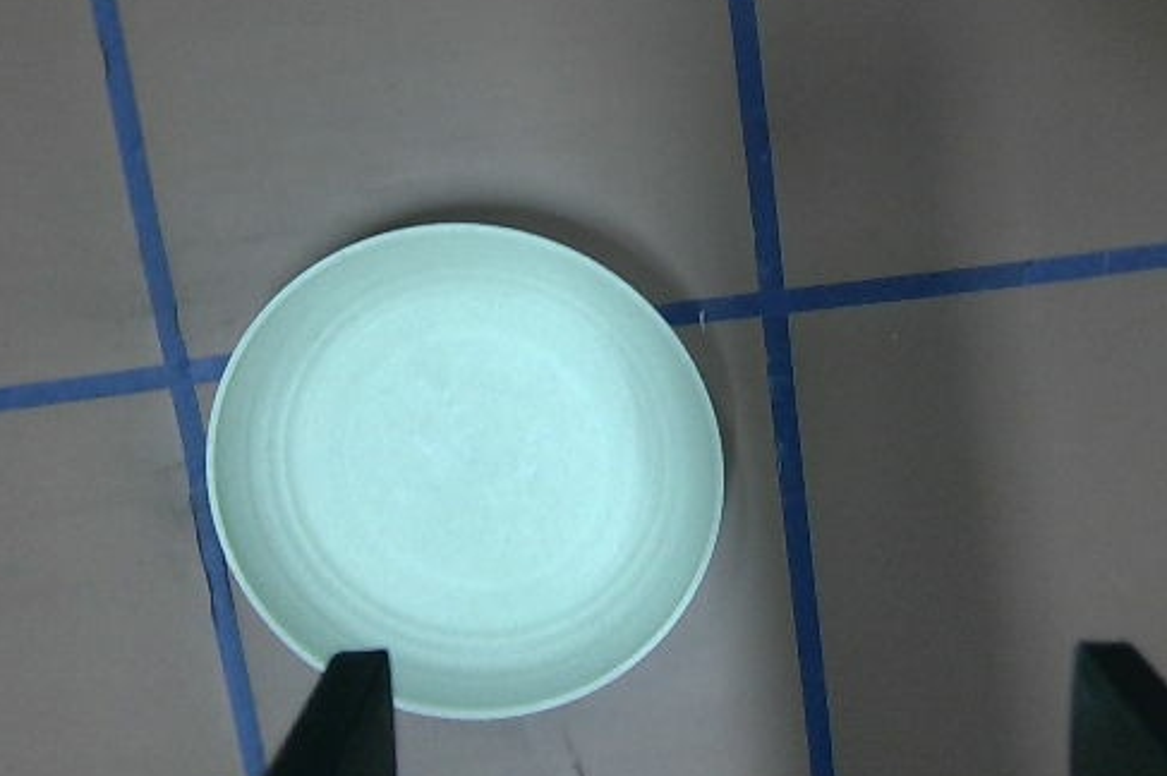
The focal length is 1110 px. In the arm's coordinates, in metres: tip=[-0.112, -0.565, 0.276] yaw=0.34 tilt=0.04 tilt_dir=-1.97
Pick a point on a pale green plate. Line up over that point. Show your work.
Pale green plate: at (466, 456)
Where the gripper would land: (689, 322)
Offset right in the image: about -0.091 m
Offset up in the image: about -0.055 m
Image right, in the arm's axes = (cos(yaw), sin(yaw)) = (cos(0.34), sin(0.34)) = (0.943, 0.333)
Image up, in the arm's axes = (-sin(yaw), cos(yaw)) = (-0.333, 0.943)
Move = offset right * image right + offset up * image up = -0.091 * (0.943, 0.333) + (-0.055) * (-0.333, 0.943) = (-0.067, -0.082) m
Goal = tip + move = (-0.112, -0.565) + (-0.067, -0.082) = (-0.179, -0.647) m
Distance to move = sqrt((-0.067)^2 + (-0.082)^2) = 0.106 m
Already lined up (within 0.02 m)? 0.106 >= 0.02, so no
